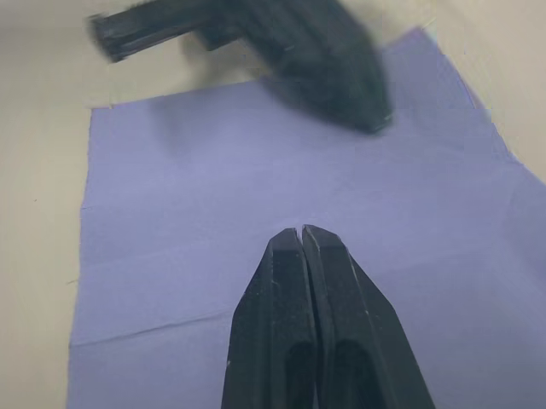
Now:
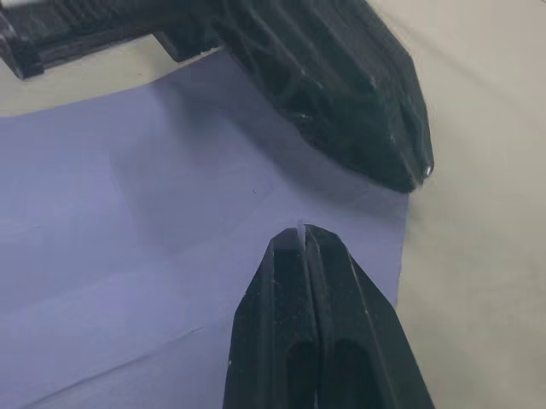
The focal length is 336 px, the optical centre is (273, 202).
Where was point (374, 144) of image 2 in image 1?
moved
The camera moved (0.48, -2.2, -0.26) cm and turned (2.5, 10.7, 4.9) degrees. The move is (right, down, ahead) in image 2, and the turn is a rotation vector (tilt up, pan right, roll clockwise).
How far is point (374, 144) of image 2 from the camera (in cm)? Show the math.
Match in image 1: it moved, so can't triangulate
Estimated depth ~ 8.2 cm
